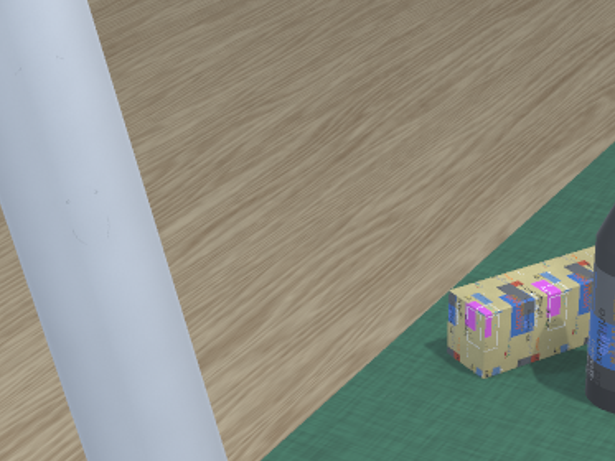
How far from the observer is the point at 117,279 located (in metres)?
0.550

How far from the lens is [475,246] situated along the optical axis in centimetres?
295.7

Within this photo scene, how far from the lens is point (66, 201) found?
1.765ft

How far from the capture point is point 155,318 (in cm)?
56.1

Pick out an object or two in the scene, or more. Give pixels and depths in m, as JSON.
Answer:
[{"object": "box", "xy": [559, 303], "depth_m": 1.040}]

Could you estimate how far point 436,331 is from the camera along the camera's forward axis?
1085 mm

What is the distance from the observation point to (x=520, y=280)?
1.049 meters

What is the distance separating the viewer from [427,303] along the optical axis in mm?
2763

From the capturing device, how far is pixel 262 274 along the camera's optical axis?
2866mm

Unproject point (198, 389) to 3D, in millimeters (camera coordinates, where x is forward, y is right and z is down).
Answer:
(581, -38, 56)
